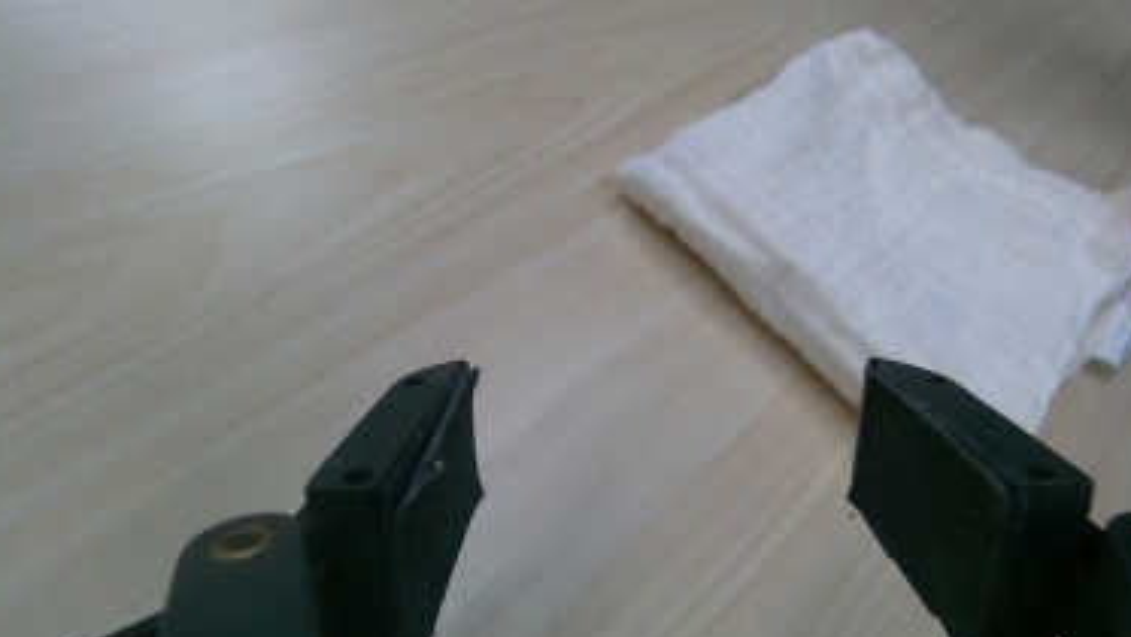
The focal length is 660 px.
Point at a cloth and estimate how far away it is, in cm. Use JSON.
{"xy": [917, 235], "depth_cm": 23.6}
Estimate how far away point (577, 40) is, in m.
0.269
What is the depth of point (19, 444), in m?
0.142
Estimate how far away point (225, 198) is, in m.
0.190
